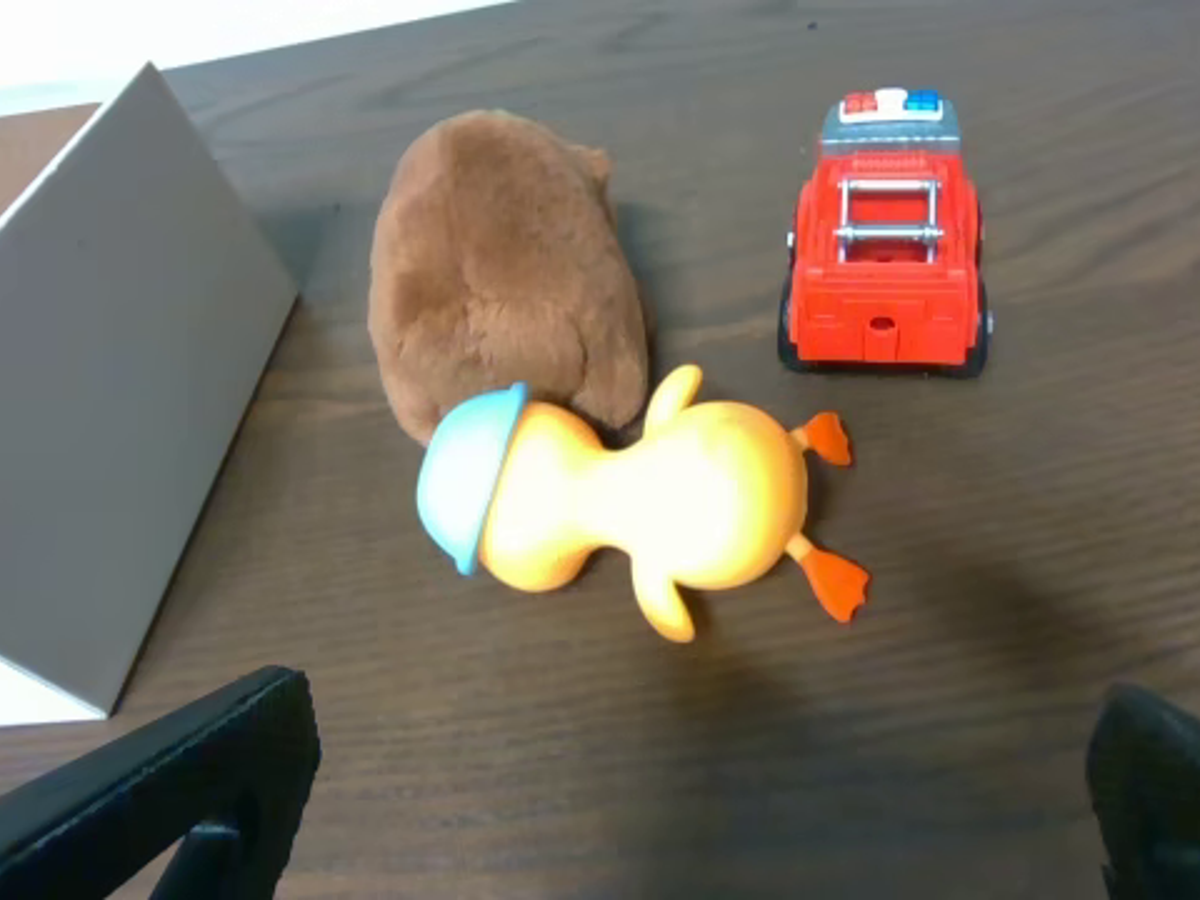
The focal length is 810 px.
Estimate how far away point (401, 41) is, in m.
0.499
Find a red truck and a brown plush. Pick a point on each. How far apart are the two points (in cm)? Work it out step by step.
Red truck: at (883, 296), depth ≈ 23.5 cm
Brown plush: at (506, 303), depth ≈ 23.1 cm
Offset in the image plane ≈ 10.9 cm
Depth offset = 23.5 - 23.1 = 0.4 cm
Straight-line distance = √(offset in the image plane² + depth offset²) = √(10.9² + 0.4²) = 10.9 cm
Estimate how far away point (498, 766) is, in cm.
20.3
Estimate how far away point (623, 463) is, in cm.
21.5
